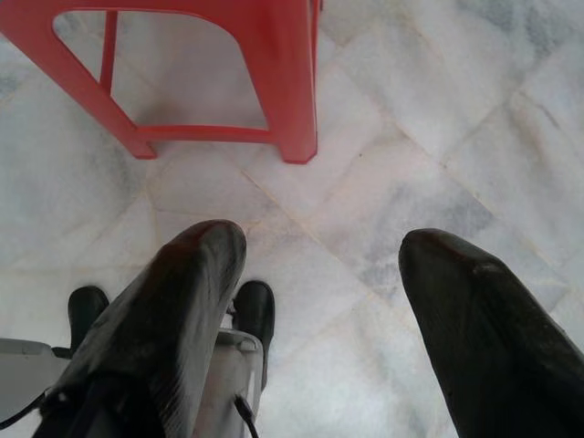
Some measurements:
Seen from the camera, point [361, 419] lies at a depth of 62.2 centimetres.
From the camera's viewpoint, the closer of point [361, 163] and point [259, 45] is point [259, 45].
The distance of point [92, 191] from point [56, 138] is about 11.9 centimetres.
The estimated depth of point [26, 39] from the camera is 32.0 centimetres.
